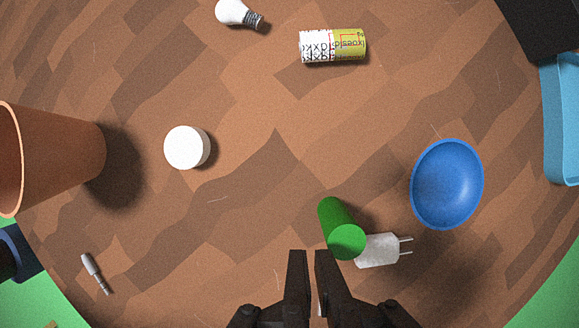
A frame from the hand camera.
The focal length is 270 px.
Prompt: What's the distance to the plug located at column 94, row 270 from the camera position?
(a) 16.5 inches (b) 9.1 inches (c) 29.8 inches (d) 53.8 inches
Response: (b)

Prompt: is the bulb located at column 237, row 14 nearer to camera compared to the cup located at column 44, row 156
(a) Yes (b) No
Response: (b)

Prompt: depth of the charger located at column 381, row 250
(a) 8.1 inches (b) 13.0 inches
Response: (a)

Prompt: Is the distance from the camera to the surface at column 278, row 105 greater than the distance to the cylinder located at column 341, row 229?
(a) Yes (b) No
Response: (a)

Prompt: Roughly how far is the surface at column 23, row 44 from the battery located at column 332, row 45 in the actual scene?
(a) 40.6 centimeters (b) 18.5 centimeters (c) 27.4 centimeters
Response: (a)

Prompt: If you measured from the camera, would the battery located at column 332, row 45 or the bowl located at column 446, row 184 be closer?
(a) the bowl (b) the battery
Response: (b)

